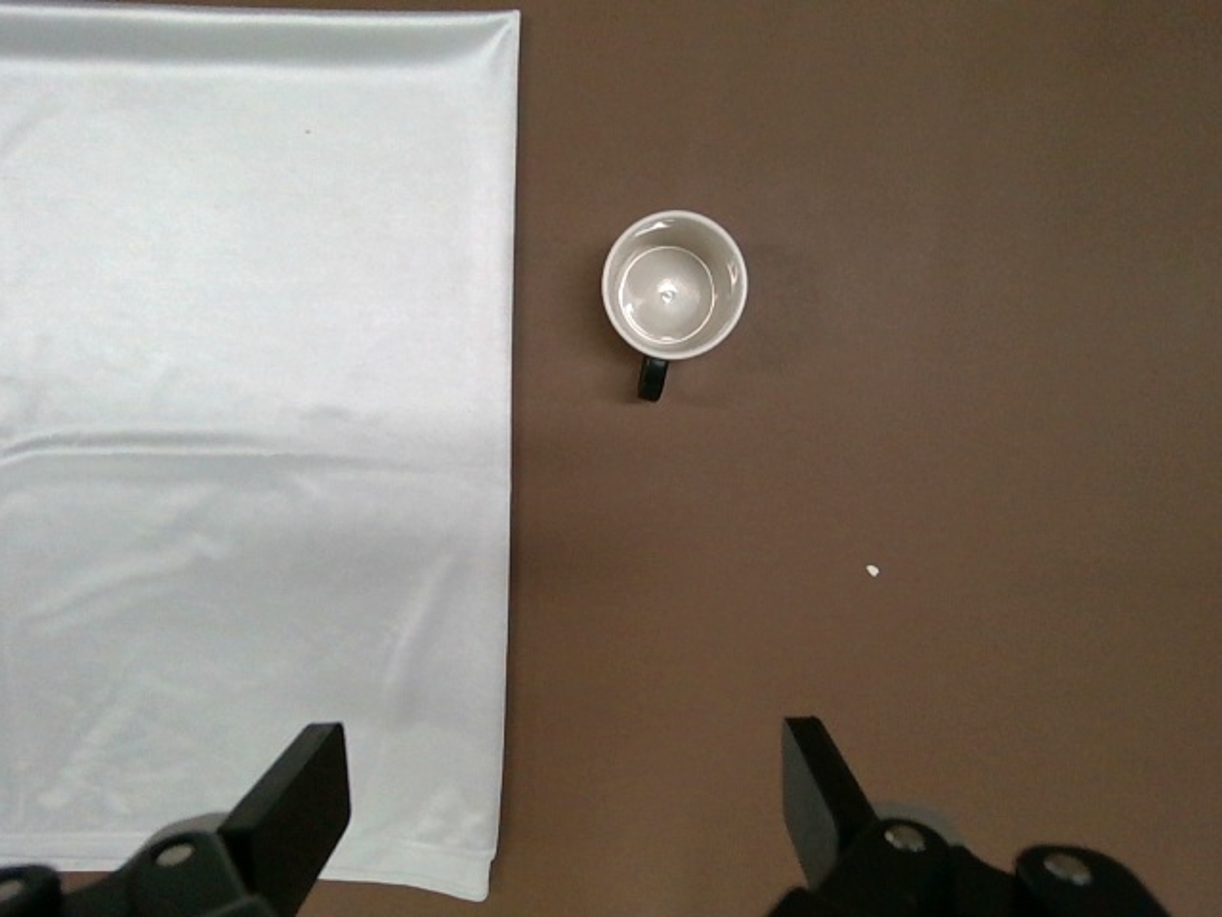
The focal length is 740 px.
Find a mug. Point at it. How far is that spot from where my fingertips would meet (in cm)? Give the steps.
Where the fingertips would meet: pixel (567, 730), depth ≈ 16.4 cm
Mug: pixel (676, 268), depth ≈ 55.6 cm
Ahead = object depth − fingertip depth = 55.6 − 16.4 = 39.2 cm
Right of the fingertips ≈ 5.7 cm
Down from the fingertips ≈ -20.5 cm
Distance = √(ahead² + right² + down²) = √(39.2² + 5.7² + (-20.5)²) = 44.6 cm
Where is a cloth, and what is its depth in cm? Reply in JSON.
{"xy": [256, 205], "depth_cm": 56.1}
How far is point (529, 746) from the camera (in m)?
0.620
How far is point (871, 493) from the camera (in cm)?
58.2
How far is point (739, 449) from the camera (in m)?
0.581
